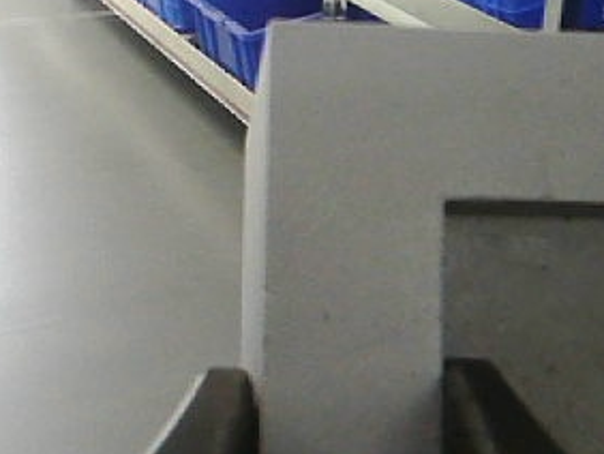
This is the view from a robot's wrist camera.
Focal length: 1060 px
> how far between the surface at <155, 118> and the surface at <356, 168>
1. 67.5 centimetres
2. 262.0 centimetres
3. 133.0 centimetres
2
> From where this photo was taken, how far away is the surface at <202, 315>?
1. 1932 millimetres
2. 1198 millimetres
1
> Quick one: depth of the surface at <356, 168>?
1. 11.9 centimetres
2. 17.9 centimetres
1
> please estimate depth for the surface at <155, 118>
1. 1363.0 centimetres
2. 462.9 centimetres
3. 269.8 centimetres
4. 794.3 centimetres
3
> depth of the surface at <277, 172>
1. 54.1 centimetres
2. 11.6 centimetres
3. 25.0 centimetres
2
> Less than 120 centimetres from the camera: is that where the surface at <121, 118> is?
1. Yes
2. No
2
